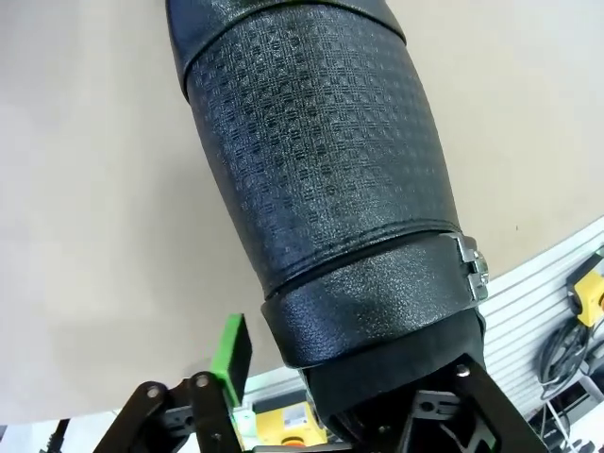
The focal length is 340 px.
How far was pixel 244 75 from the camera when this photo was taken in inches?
3.69

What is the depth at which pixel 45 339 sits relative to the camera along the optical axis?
181 millimetres

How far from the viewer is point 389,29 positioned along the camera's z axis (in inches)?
4.13

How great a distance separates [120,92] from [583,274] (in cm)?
57.5

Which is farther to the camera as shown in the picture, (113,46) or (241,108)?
(113,46)

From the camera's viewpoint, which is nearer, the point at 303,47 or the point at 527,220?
the point at 303,47

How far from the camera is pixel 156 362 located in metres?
0.197

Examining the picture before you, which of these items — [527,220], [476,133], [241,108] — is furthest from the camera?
[527,220]

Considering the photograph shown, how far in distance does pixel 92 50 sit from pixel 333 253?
0.450ft

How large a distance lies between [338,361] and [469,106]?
137mm

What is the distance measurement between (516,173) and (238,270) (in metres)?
0.165

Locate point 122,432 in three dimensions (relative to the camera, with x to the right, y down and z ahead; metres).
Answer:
(-0.055, 0.060, 0.080)

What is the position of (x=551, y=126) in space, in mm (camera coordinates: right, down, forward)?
(146, -63, 159)

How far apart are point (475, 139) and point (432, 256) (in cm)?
10.2

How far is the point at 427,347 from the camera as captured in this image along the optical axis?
0.281 feet

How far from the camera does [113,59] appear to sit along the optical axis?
0.397 feet

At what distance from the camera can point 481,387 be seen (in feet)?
0.280

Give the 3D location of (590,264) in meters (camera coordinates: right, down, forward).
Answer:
(0.430, 0.048, 0.387)

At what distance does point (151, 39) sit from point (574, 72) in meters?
0.231

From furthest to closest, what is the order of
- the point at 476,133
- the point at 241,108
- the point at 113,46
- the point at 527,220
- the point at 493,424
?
1. the point at 527,220
2. the point at 476,133
3. the point at 113,46
4. the point at 241,108
5. the point at 493,424

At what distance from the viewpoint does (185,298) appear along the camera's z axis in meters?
0.178

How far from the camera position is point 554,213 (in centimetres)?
18.5
